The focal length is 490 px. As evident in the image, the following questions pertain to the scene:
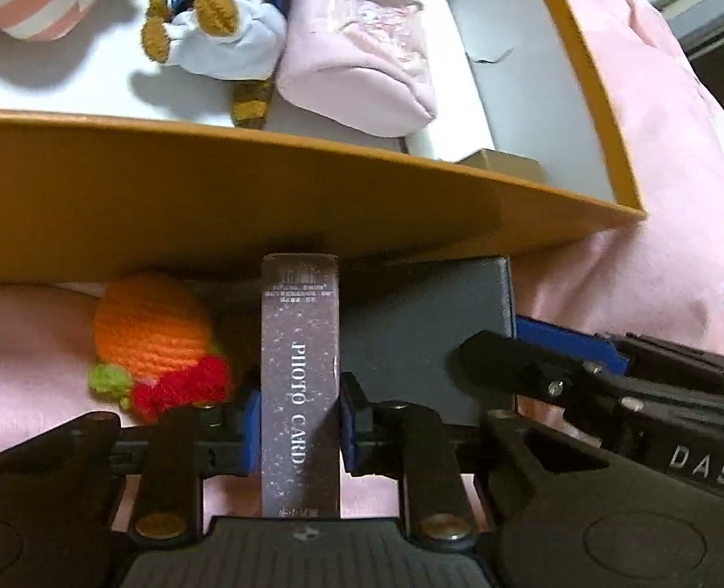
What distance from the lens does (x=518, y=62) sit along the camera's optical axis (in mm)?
256

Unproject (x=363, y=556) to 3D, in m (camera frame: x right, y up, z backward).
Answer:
(0.001, -0.035, -0.058)

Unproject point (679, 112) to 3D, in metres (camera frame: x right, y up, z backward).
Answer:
(0.196, 0.105, -0.231)

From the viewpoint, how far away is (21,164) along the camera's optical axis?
64mm

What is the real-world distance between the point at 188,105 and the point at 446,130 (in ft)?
0.459

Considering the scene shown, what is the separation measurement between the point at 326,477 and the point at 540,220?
122 mm

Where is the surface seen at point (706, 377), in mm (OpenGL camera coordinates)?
(137, -34, -153)

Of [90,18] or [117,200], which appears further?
[90,18]

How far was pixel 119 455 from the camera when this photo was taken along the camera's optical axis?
0.080 metres

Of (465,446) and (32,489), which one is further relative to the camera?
(465,446)

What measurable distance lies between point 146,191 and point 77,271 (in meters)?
0.065

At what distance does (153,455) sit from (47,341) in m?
0.089

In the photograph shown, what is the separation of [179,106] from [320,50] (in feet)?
0.214

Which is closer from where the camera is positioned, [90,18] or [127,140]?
[127,140]

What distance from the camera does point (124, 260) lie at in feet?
0.428

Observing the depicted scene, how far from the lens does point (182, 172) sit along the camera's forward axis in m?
0.084

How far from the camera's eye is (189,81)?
189 millimetres

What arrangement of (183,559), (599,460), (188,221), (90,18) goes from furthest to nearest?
(90,18) > (188,221) > (599,460) > (183,559)

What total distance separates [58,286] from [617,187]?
0.256 metres

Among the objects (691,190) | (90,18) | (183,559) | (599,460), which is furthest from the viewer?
(691,190)

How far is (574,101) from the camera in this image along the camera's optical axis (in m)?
0.233

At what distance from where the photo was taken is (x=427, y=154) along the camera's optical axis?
24.6 centimetres

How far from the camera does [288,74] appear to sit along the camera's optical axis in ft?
0.594
